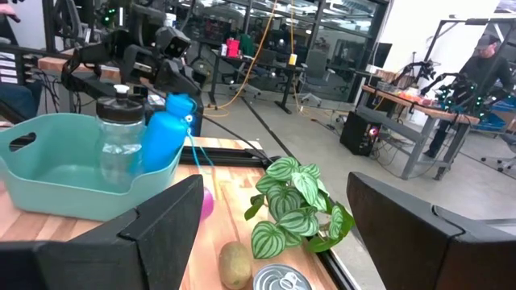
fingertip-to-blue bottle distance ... 40.2 cm
